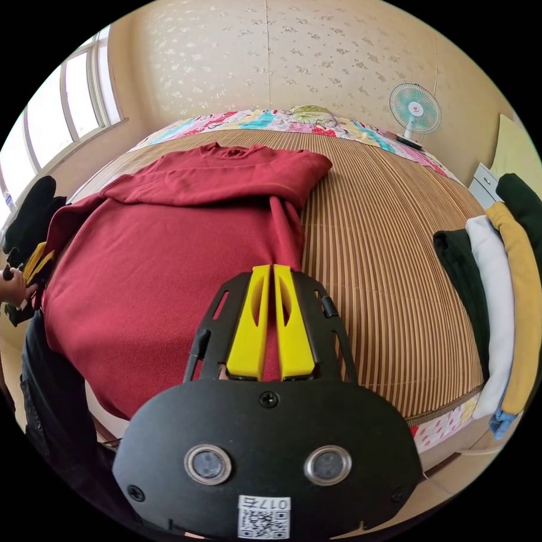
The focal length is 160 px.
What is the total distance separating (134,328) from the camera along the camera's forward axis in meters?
0.130

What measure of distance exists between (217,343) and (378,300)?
0.165 metres

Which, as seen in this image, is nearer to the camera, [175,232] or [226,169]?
[175,232]

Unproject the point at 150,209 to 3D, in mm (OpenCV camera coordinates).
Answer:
(-215, -110, 235)

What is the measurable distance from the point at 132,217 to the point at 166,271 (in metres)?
0.175

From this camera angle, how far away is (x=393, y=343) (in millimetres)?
129

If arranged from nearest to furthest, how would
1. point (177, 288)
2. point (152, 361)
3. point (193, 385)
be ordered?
point (193, 385)
point (152, 361)
point (177, 288)

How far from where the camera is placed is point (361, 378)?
114mm

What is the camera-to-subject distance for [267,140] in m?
0.451

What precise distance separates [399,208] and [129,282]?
1.515 feet

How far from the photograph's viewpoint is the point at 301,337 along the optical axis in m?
0.072

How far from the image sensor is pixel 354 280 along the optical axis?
169 mm

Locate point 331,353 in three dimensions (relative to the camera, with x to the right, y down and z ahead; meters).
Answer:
(0.027, 0.036, 0.064)

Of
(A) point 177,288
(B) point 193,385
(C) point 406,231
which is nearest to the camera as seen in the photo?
(B) point 193,385

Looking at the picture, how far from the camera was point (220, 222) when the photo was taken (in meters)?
0.207

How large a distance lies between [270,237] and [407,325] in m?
0.188

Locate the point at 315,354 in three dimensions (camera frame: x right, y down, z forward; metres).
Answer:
(0.019, 0.036, 0.064)

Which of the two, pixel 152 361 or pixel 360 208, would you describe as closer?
pixel 152 361

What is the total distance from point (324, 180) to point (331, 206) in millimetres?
88

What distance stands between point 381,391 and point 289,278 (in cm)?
13.6

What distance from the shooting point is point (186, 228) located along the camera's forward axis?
204mm

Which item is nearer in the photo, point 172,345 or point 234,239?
point 172,345

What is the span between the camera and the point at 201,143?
1.545 ft
